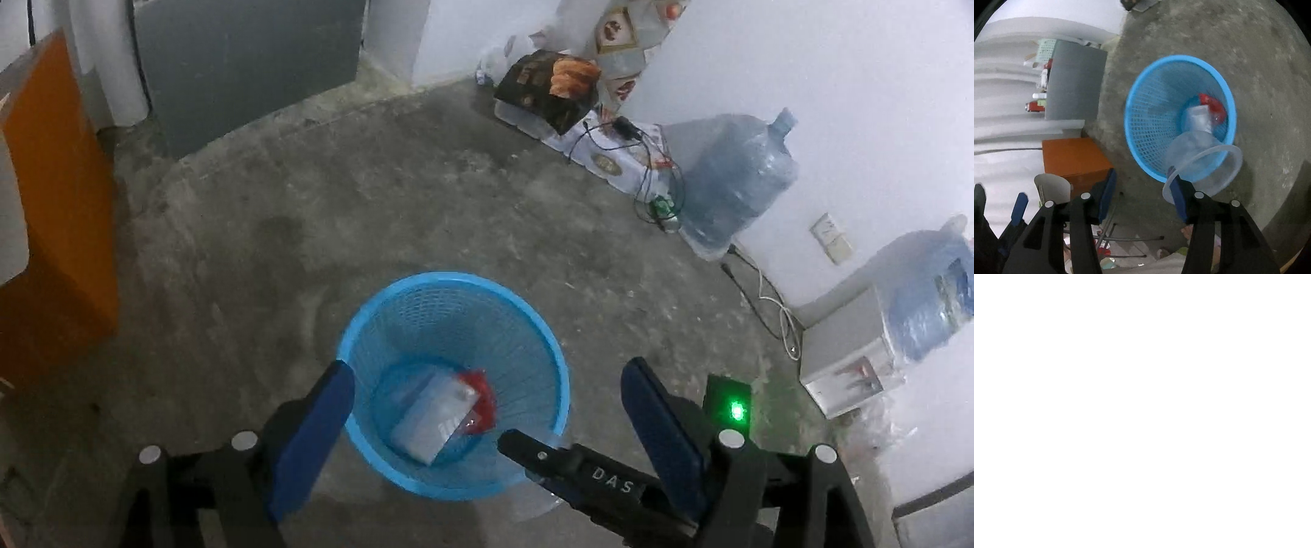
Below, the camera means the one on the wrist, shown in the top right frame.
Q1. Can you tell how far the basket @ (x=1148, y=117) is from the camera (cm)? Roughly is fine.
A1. 33

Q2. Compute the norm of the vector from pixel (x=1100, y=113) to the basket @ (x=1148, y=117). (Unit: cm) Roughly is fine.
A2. 63

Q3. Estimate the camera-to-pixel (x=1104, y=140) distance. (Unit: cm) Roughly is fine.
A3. 84

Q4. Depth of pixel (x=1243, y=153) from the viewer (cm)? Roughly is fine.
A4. 26

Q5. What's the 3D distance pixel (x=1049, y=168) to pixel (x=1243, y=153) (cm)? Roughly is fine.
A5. 83

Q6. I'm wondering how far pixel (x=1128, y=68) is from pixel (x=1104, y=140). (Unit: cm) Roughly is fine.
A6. 48

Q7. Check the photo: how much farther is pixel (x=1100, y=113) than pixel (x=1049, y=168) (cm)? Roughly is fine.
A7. 31

